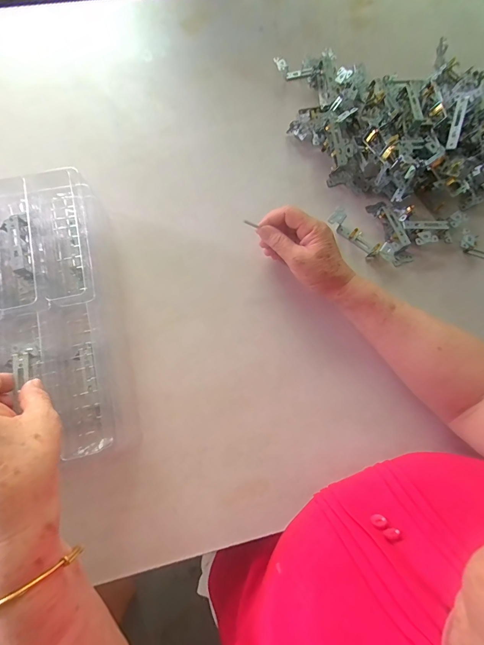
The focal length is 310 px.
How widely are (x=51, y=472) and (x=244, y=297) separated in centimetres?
28.9

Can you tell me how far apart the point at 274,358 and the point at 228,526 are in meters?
0.206

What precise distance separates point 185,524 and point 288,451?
0.482 ft

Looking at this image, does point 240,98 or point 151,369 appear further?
point 240,98

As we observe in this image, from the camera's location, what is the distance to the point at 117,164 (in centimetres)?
47.0

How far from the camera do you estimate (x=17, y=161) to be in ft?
1.489

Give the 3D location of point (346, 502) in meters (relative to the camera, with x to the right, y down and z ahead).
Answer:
(0.091, 0.157, 0.266)

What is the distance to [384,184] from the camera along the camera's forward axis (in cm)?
45.3

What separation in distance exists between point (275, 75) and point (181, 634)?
4.485ft

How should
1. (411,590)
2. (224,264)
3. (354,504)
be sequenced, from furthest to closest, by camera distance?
(224,264), (354,504), (411,590)

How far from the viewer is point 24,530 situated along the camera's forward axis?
21.0cm

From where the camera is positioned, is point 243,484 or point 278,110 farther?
point 278,110

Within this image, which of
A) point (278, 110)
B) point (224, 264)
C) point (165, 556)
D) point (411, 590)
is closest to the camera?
point (411, 590)

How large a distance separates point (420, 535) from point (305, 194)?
439 millimetres

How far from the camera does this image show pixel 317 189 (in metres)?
0.477

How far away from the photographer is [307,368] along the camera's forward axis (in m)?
0.410

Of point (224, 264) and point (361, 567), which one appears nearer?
point (361, 567)

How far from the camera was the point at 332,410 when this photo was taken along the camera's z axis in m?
0.400

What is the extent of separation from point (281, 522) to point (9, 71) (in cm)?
79.6

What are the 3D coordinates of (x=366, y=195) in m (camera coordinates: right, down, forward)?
(0.195, -0.198, 0.478)

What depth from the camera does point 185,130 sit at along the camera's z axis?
1.636 feet

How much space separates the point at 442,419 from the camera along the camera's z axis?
1.278 ft

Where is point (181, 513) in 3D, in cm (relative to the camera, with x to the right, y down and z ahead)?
(-7.2, 22.5, 36.0)
